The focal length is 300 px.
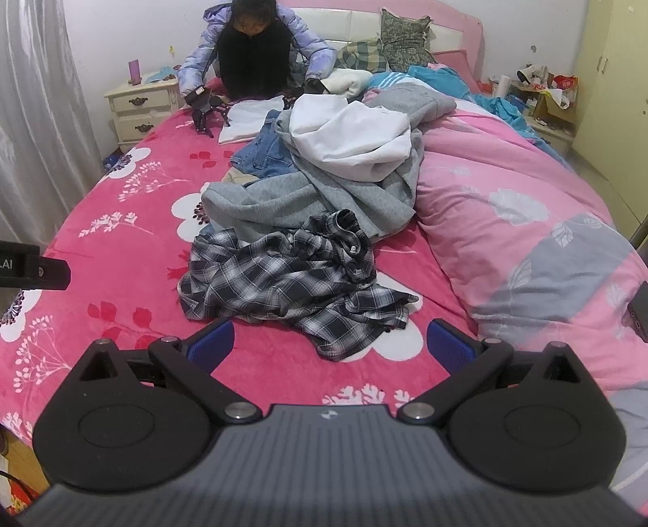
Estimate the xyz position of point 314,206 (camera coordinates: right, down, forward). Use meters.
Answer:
(-0.031, -0.116, 0.608)

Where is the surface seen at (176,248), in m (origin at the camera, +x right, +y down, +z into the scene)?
(-0.348, -0.036, 0.622)

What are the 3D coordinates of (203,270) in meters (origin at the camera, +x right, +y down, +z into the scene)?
(-0.241, 0.012, 0.543)

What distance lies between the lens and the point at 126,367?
69mm

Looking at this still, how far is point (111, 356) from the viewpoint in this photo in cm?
7.4

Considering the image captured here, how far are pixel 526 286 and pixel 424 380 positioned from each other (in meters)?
0.230

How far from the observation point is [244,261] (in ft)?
1.812

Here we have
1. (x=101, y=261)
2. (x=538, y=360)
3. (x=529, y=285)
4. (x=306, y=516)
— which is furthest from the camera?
(x=101, y=261)

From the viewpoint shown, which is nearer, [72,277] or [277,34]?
[72,277]

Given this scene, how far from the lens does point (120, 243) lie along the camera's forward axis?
625mm

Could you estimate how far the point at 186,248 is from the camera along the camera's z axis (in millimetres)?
623

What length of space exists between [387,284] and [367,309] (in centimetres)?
10.0

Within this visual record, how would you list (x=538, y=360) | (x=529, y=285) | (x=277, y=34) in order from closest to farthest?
(x=538, y=360), (x=529, y=285), (x=277, y=34)

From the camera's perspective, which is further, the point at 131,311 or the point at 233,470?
the point at 131,311

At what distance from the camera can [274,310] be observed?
0.492 meters

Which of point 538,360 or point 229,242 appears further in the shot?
point 229,242

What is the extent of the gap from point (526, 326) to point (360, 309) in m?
0.285

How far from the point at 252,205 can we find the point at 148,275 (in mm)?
274

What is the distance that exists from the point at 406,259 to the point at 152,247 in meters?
0.580

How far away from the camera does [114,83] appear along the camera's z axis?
1.310 m

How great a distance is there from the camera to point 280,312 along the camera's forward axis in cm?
48.7

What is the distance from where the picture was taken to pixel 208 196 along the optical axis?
0.592 meters

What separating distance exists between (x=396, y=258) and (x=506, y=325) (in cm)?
27.2
